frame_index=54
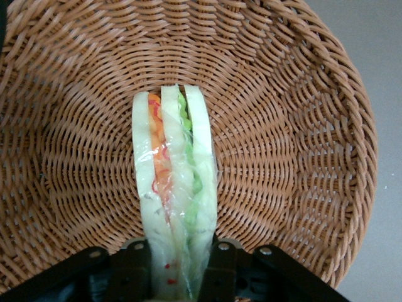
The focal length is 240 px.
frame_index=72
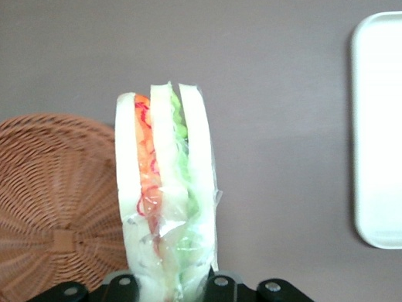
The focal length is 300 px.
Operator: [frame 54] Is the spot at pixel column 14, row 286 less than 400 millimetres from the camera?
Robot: Yep.
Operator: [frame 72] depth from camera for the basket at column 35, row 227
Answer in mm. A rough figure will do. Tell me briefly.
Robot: Around 355 millimetres.
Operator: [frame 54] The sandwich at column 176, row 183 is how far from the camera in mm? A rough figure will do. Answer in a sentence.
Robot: It's 138 millimetres away.
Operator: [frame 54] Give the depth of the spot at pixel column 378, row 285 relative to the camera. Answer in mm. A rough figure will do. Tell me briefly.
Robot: 243 millimetres, roughly.
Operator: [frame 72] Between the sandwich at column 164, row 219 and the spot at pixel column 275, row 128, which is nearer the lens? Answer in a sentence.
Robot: The sandwich at column 164, row 219 is in front.
